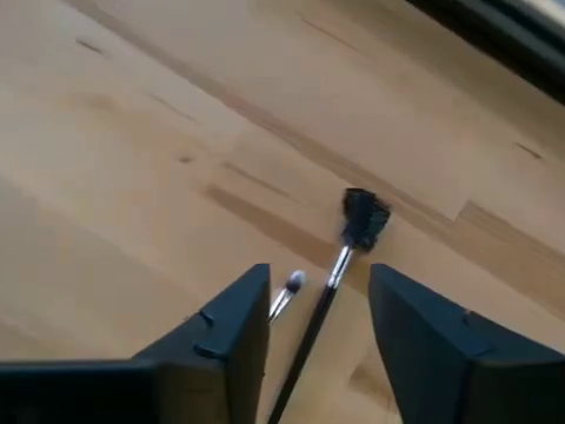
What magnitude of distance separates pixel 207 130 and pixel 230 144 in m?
0.013

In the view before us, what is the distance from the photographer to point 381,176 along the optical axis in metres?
0.192

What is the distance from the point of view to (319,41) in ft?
0.629

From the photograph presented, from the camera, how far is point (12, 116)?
18.6cm

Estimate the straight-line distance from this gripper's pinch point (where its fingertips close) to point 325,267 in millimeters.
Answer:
83

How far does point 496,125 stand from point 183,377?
0.677 ft

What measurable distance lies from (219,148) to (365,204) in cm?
7.7

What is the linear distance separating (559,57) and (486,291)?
0.122m

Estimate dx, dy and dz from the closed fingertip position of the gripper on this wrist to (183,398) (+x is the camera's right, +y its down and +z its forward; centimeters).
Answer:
(-2.3, 0.1, -6.9)

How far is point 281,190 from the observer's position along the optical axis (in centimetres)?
19.0

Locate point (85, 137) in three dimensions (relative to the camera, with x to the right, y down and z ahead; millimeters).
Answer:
(-97, -37, 187)

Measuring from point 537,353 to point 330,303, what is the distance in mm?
134

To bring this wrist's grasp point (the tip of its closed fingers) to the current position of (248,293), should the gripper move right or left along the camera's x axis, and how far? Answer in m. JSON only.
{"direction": "left", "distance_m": 0.020}

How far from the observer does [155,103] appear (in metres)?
0.188

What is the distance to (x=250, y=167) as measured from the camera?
19.0 cm

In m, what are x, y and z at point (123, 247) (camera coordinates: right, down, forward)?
(-0.078, 0.018, 0.187)

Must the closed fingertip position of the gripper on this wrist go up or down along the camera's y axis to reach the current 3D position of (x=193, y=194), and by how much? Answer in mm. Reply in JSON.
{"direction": "up", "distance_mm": 27}

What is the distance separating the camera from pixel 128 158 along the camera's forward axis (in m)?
0.188

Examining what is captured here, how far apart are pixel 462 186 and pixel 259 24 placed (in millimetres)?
132

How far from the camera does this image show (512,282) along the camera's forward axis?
0.194 m

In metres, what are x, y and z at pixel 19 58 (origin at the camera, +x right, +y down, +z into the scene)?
(-0.128, -0.075, 0.186)

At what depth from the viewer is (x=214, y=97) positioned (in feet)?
0.621
